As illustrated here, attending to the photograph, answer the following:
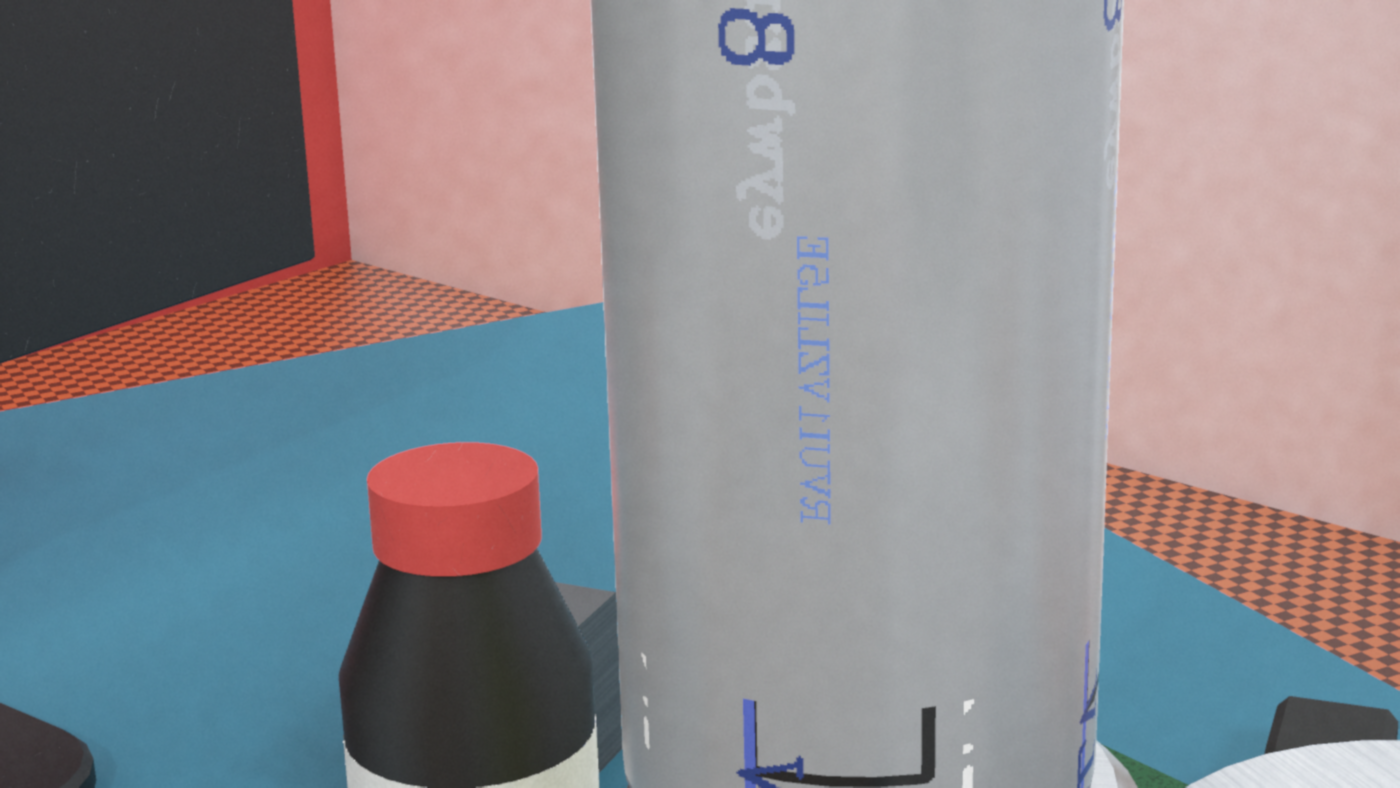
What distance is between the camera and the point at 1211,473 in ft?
10.229

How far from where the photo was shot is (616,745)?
0.553 metres

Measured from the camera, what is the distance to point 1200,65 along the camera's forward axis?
2957mm

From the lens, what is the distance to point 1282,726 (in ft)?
1.658

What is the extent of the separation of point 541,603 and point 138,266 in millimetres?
260

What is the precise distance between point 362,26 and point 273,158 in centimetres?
352.8

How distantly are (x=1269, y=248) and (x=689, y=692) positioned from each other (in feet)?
9.129

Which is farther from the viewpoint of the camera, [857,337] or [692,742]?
[692,742]

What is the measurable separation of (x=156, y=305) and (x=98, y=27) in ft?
0.259

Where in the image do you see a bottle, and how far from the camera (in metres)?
(464, 634), 0.391 metres

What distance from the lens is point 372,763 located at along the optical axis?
399 millimetres

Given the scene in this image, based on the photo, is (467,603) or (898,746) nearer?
(898,746)

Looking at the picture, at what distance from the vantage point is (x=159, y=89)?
0.611 metres

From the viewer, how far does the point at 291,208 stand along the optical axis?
657mm

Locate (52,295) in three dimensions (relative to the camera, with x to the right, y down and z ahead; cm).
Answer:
(-17.0, -2.6, 59.5)

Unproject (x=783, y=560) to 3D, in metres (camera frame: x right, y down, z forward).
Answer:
(0.010, 0.020, 0.275)

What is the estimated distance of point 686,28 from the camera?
0.259 meters

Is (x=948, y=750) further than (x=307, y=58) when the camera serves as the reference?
No
